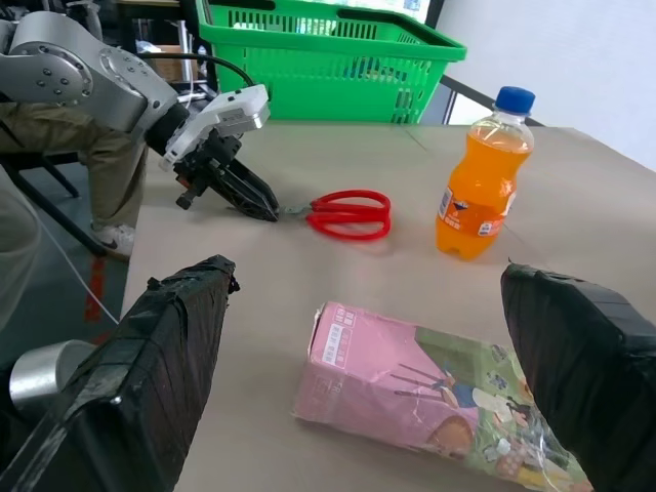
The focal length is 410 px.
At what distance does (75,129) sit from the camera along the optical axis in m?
0.996

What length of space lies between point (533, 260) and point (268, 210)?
0.252m

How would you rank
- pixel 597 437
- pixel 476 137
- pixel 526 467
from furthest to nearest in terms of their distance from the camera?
pixel 476 137
pixel 526 467
pixel 597 437

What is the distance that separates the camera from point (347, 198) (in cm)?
43.1

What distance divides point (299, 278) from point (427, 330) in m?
0.127

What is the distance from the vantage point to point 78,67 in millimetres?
294

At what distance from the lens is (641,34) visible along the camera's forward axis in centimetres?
72.0

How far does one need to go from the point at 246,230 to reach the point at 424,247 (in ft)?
0.543

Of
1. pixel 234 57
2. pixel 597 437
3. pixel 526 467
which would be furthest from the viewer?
pixel 234 57

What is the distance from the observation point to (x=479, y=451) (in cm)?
18.9

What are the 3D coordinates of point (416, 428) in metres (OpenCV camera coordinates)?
(0.044, 0.087, 0.192)

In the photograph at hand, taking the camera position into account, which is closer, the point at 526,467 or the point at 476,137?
the point at 526,467

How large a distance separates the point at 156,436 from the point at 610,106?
958 millimetres

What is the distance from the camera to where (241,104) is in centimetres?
32.8

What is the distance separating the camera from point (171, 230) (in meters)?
0.356

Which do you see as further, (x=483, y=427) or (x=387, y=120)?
(x=387, y=120)

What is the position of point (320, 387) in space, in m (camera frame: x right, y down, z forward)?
(-0.003, 0.070, 0.202)

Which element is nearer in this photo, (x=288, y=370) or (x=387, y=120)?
(x=288, y=370)

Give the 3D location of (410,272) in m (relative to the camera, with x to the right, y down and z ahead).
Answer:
(0.072, 0.021, 0.344)

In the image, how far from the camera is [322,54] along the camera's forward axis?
54.9 centimetres

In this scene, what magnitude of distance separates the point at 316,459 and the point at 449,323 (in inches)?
5.61

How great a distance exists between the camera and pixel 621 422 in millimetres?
61

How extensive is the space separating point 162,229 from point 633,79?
2.808ft
